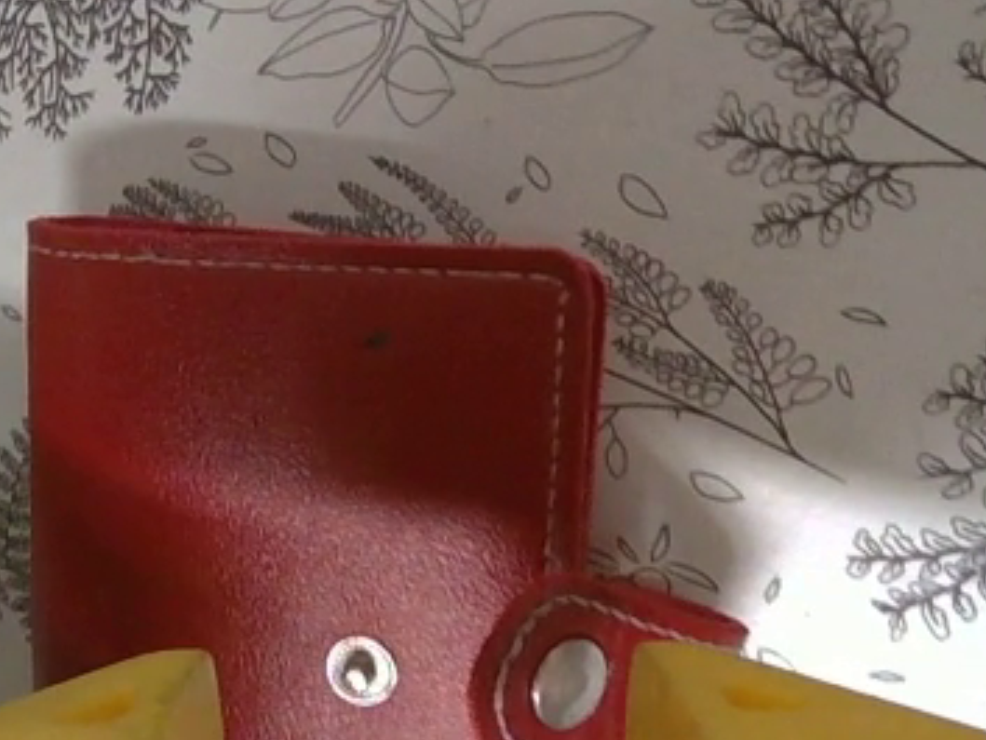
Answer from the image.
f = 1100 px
Looking from the camera, should the label 'the red wallet is on the right of the silver snap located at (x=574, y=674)' be rejected?
yes
Tap the silver snap on its side nearest the red wallet. Does it scoot left or right as the camera sees it?
right
